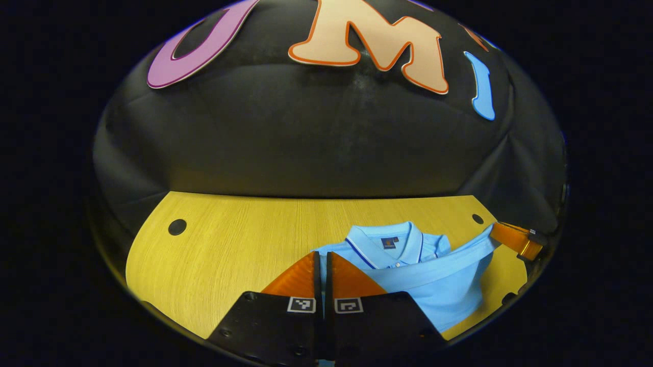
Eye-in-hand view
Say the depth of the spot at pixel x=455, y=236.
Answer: roughly 0.294m
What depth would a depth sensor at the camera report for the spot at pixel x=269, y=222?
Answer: roughly 0.305m
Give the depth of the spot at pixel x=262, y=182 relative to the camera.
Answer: roughly 0.321m
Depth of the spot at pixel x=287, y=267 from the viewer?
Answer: roughly 0.223m
